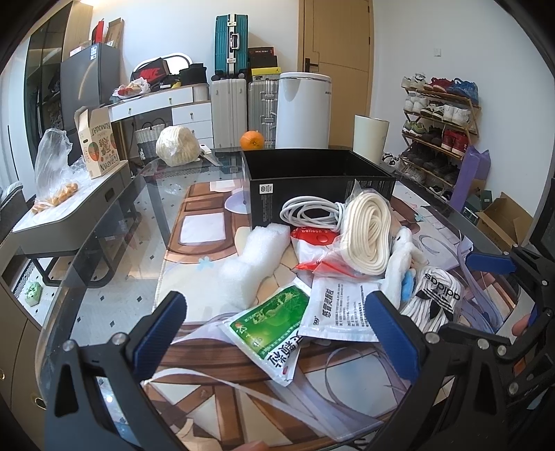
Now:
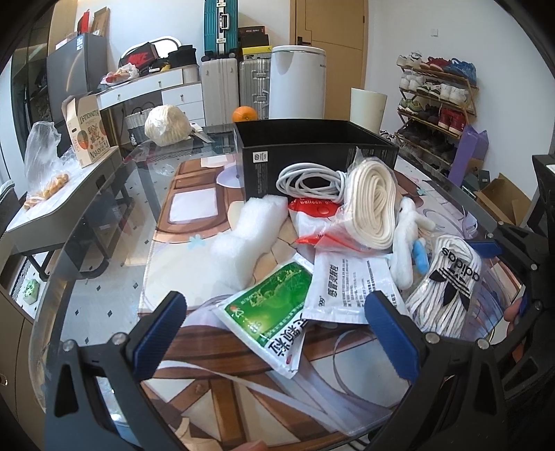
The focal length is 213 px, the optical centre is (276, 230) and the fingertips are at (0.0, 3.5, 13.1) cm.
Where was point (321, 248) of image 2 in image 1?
[319, 274]
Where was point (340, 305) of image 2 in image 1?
[333, 324]
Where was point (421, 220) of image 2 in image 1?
[415, 252]
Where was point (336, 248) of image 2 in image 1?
[332, 274]
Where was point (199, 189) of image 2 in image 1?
[208, 213]
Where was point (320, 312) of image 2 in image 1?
[314, 330]
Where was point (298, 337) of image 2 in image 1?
[294, 351]
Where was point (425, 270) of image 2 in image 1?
[410, 295]
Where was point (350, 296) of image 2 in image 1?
[342, 317]
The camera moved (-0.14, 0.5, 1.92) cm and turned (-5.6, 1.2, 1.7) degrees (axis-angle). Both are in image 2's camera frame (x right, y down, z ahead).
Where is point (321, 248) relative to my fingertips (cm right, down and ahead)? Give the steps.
Same point in image 1: (319, 274)
Lens distortion: small
Corrected for the turn = (319, 274) rotated by (5.6, -1.2, -1.7) degrees = (315, 251)
Disparity in x = 315 - 321 = -6 px, too small to triangulate
Depth ≈ 16.7 cm
Right of the camera = (x - centre x) × depth / focal length = (321 - 276) × 16.7 / 213 = 3.5 cm
Down from the camera = (y - centre y) × depth / focal length = (248 - 230) × 16.7 / 213 = 1.4 cm
From the fingertips = (right, down, depth) - fingertips = (3.5, 1.4, 16.7) - (0.0, 3.5, 13.1) = (3.5, -2.1, 3.6) cm
Would closing now pinch that exact spot? no
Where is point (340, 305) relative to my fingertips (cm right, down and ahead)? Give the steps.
Same point in image 1: (333, 324)
Lens distortion: too large to triangulate
Depth ≈ 12.0 cm
Right of the camera ≈ 3.9 cm
Down from the camera ≈ 4.6 cm
From the fingertips = (right, down, depth) - fingertips = (3.9, 4.6, 12.0) - (0.0, 3.5, 13.1) = (3.9, 1.1, -1.1) cm
Would closing now pinch that exact spot? maybe
